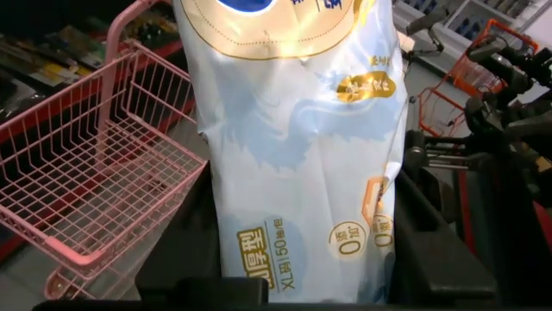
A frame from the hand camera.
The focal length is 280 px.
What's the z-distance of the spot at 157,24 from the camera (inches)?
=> 49.0
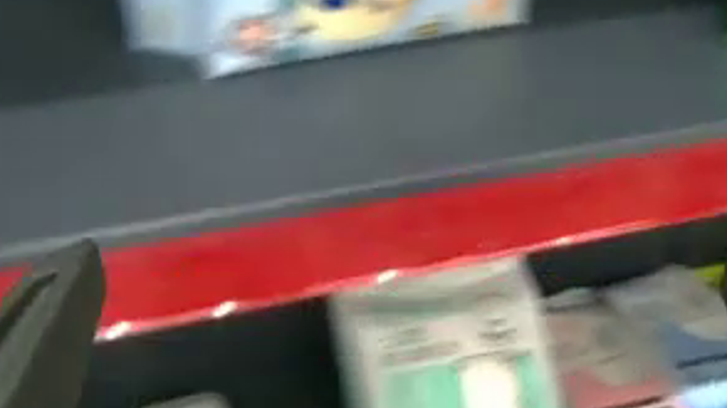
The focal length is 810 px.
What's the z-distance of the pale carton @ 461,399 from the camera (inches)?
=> 28.3
